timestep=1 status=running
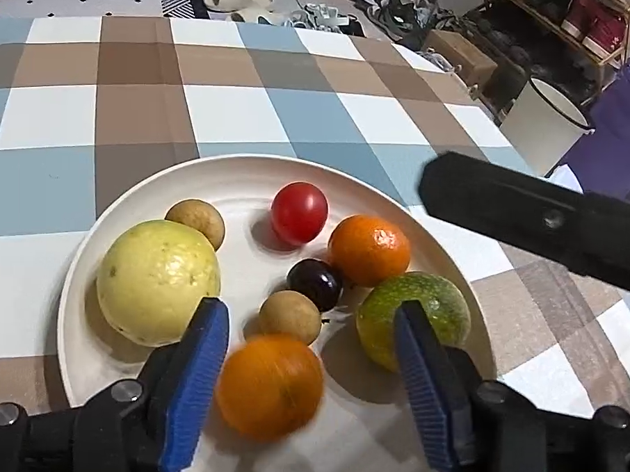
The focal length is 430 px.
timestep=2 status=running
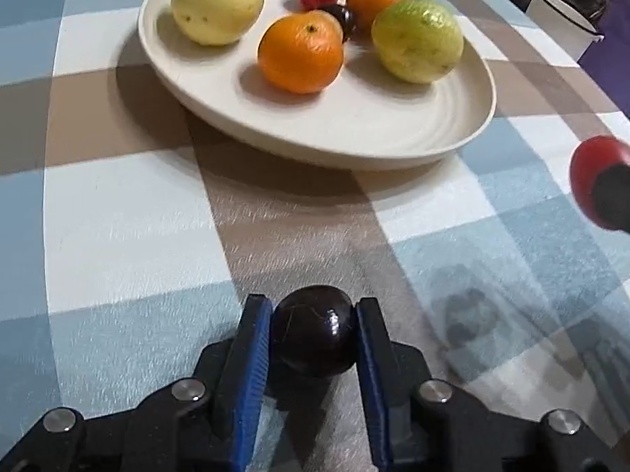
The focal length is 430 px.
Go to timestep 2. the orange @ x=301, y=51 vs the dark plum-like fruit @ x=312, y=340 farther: orange
